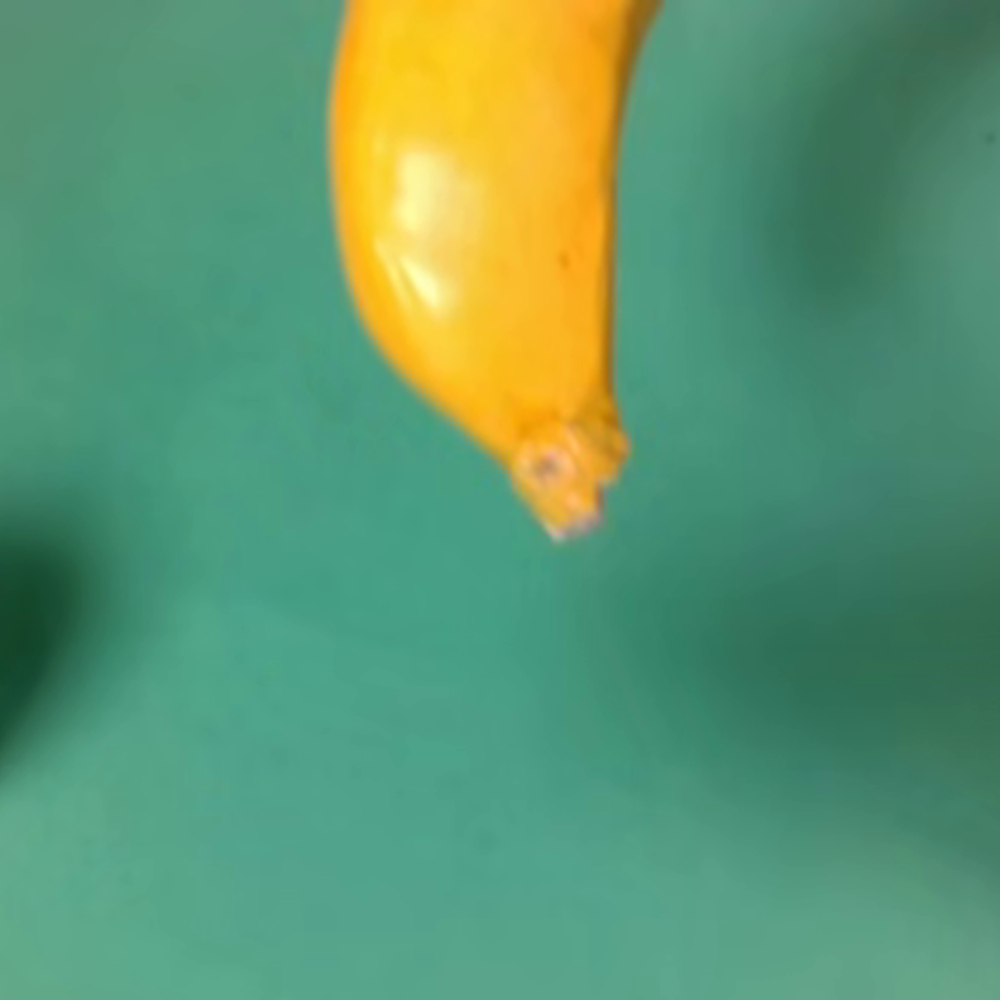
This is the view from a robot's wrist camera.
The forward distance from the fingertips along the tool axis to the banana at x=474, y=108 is 4.7 cm.
